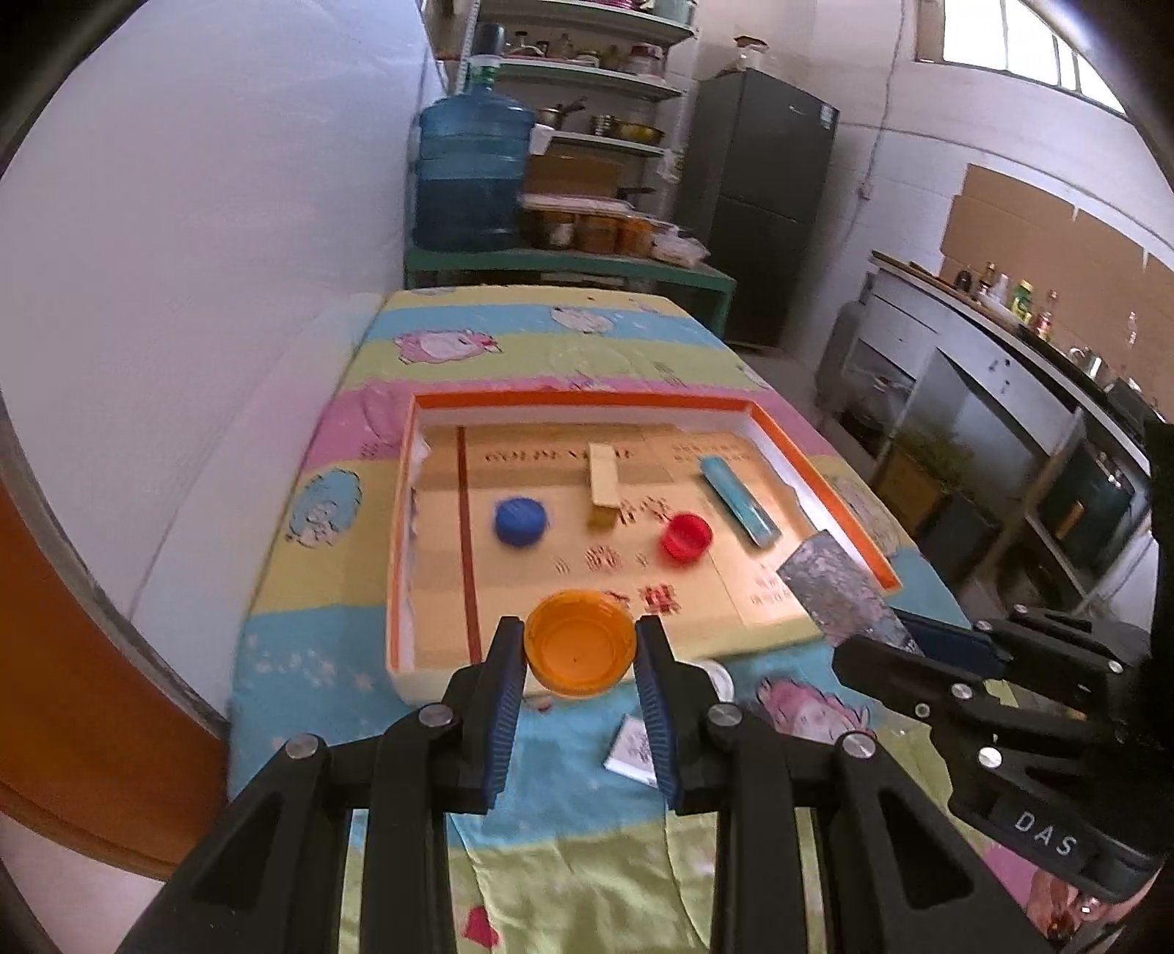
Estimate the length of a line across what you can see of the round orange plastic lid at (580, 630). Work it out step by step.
Actual size ≈ 3.0 cm
Opposite edges: (580, 589), (580, 698)
Size in the image = 698 - 589 = 109 px
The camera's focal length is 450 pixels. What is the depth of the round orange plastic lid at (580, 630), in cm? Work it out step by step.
Depth = focal length * actual size / size in the image = 450 * 3.0 / 109 = 12.4 cm
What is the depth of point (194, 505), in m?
0.159
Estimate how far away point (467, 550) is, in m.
0.252
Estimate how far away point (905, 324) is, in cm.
106.3
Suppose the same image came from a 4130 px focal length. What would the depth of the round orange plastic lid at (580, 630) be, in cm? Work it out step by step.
Depth = focal length * actual size / size in the image = 4130 * 3.0 / 109 = 113.7 cm
